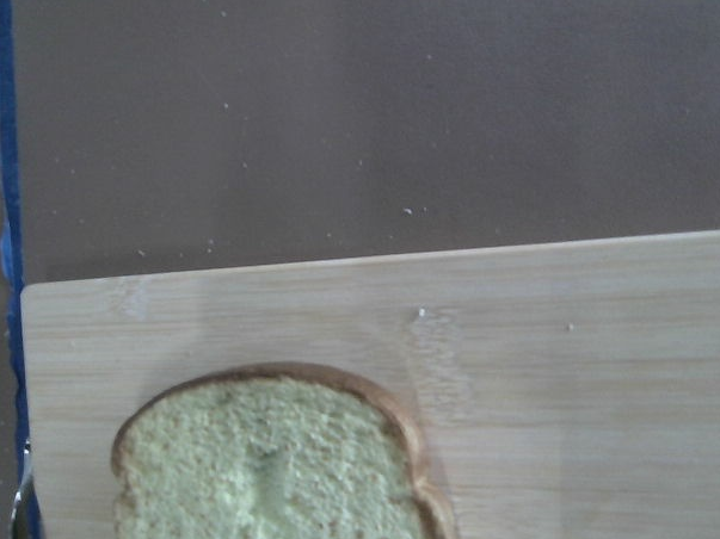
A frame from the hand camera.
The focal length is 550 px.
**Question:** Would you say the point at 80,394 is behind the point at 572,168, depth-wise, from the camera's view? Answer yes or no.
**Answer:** yes

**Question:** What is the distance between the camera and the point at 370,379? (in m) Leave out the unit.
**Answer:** 0.184

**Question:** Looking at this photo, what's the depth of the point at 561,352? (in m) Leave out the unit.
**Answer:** 0.168

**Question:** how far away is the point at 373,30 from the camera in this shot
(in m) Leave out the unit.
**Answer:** 0.196

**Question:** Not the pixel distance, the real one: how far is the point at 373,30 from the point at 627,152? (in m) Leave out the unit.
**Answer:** 0.096

